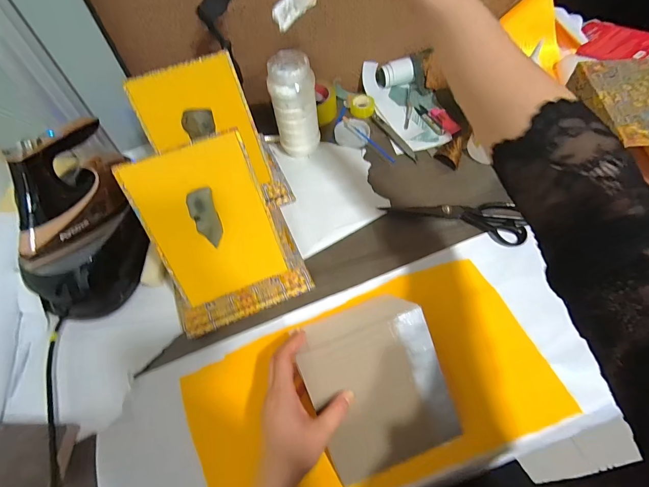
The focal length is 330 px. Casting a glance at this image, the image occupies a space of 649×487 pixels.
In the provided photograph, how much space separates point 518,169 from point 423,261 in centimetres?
23.9

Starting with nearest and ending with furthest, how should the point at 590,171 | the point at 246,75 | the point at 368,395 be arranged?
1. the point at 590,171
2. the point at 368,395
3. the point at 246,75

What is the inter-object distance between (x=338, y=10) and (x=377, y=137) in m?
0.254

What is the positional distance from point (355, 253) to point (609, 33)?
2.729 ft

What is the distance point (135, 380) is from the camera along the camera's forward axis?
445 mm

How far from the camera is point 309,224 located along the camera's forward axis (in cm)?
57.0

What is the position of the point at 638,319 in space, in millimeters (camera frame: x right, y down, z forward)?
(196, 48, 206)

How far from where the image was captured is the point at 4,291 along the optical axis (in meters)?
0.488

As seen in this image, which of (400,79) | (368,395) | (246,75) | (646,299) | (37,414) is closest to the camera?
(646,299)

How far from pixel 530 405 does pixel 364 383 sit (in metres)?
0.214

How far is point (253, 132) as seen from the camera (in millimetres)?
546

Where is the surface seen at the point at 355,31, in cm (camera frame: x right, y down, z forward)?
(6.3, -43.6, 70.1)

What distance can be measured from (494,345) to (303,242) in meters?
0.317

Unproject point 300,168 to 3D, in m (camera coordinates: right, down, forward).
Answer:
(-0.047, -0.143, 0.642)

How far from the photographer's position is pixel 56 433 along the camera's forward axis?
1.298 ft

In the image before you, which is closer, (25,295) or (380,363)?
(380,363)

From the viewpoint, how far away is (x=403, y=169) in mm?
627

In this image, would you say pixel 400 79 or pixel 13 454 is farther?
pixel 400 79

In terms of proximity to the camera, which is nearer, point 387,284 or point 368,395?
point 368,395

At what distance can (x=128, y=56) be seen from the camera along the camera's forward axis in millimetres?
581

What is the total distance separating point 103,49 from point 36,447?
2.072 ft

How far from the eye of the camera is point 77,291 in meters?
0.479

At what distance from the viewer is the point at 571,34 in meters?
0.719
